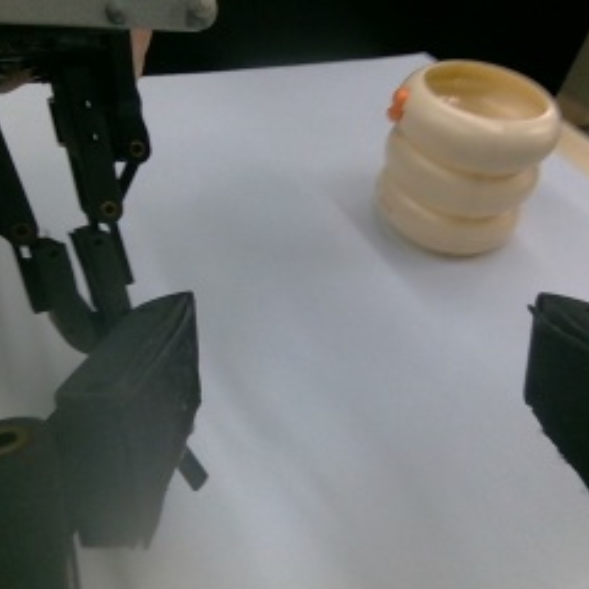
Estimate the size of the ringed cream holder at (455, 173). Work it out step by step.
Actual span: about 12.9 cm
Opposite edges: (414, 242), (502, 66)
Apparent span = sqrt((502 - 414)^2 + (242 - 66)^2) = 197 px
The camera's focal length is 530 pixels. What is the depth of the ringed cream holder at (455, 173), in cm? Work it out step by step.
Distance from the camera = focal length * actual span / apparent span = 530 * 12.9 / 197 = 34.7 cm
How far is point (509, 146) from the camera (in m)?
0.297
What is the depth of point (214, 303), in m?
0.309
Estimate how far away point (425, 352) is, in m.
0.300
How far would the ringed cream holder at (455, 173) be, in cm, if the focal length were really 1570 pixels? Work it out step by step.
Distance from the camera = focal length * actual span / apparent span = 1570 * 12.9 / 197 = 102.8 cm
